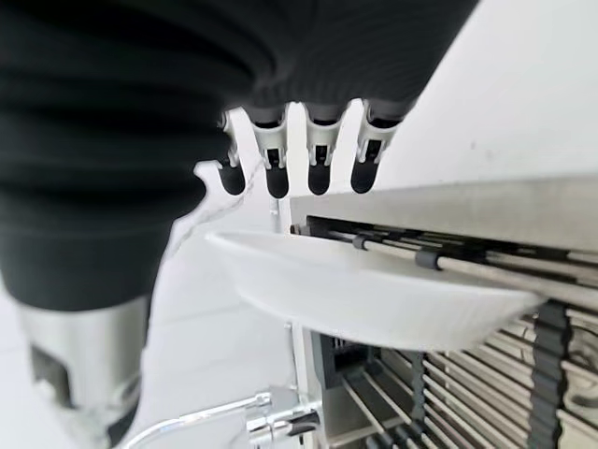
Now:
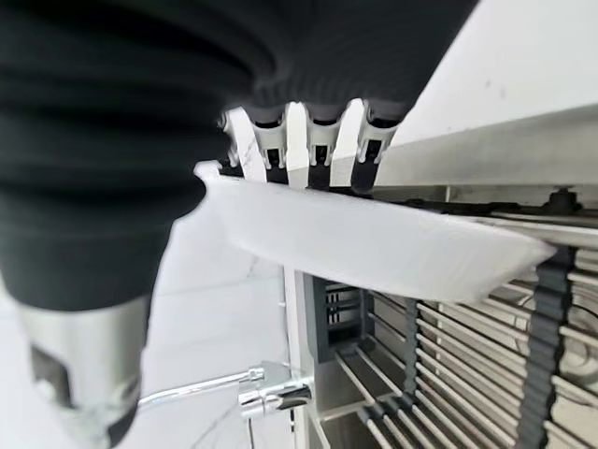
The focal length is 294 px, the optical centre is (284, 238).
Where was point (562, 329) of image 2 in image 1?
[563, 364]
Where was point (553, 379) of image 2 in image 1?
[558, 412]
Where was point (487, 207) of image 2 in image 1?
[483, 245]
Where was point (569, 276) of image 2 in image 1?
[567, 312]
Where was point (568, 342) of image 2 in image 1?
[570, 376]
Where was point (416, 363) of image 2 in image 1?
[423, 389]
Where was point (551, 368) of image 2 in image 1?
[555, 401]
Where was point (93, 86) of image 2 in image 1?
on the gripper
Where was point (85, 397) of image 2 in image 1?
on the gripper
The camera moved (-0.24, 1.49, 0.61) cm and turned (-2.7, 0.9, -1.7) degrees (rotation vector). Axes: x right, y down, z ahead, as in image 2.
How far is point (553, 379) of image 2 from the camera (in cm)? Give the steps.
Same point in image 1: (558, 412)
Lens distortion: small
Without the rotation = (558, 412) rotated by (2.7, -0.9, 1.7) degrees = (538, 399)
Parallax in y = 399 - 379 = 20 px
Pixels from centre = 399 - 238 = 161 px
Depth = (focal length · move down - pixels from centre · move ahead) / parallax = (294 · 1.49 - 161 · 0.61) / 20 = (438.06 - 98.21) / 20 = 339.85 / 20 = 17.0 cm
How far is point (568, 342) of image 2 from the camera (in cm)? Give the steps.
Same point in image 1: (570, 376)
Lens distortion: small
Without the rotation = (570, 376) rotated by (2.7, -0.9, 1.7) degrees = (551, 366)
Parallax in y = 366 - 342 = 24 px
Pixels from centre = 366 - 238 = 128 px
Depth = (focal length · move down - pixels from centre · move ahead) / parallax = (294 · 1.49 - 128 · 0.61) / 24 = (438.06 - 78.08) / 24 = 359.98 / 24 = 15.0 cm
